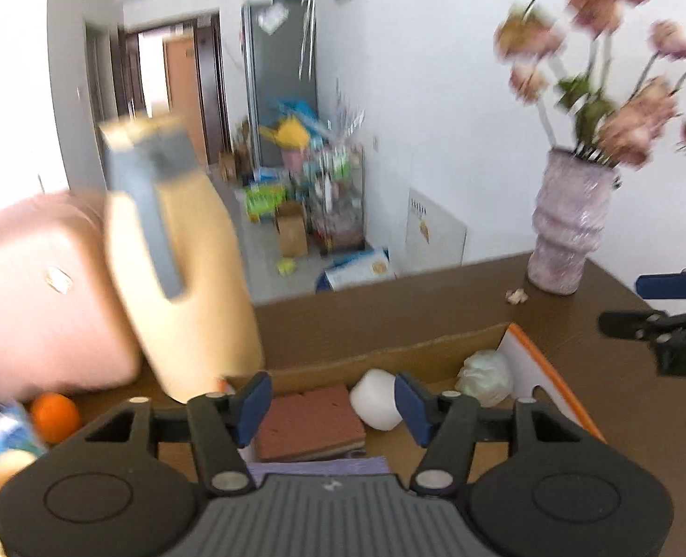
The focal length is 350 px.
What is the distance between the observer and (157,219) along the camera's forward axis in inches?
8.66

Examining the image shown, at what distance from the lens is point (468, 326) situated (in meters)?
0.485

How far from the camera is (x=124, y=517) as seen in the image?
0.131ft

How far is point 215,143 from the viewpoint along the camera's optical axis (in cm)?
408.6

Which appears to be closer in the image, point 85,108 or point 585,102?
point 585,102

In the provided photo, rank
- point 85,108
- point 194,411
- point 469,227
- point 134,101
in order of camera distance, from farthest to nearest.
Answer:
1. point 134,101
2. point 85,108
3. point 469,227
4. point 194,411

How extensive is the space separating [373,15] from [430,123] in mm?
758

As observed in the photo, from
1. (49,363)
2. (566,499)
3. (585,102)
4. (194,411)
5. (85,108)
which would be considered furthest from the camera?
(85,108)

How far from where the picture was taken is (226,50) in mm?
3430

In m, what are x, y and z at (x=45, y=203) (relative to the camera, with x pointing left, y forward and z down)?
(0.337, 0.282, -0.090)

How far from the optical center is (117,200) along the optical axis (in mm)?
263

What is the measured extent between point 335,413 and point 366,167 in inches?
71.65

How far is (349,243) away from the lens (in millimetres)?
2206

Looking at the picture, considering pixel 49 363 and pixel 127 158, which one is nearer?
pixel 127 158

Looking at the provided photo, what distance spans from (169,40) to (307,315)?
4.792m

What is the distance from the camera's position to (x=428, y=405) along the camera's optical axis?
97 millimetres

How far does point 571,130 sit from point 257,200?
7.463ft

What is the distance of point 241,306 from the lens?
357mm

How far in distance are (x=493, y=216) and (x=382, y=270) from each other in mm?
612

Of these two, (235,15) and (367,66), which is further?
(235,15)

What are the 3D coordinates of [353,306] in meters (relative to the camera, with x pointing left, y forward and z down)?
(-0.016, 0.528, 0.043)

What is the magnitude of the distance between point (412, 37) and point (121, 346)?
4.827ft

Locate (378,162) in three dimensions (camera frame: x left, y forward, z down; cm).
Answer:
(-18.8, 178.9, -61.8)
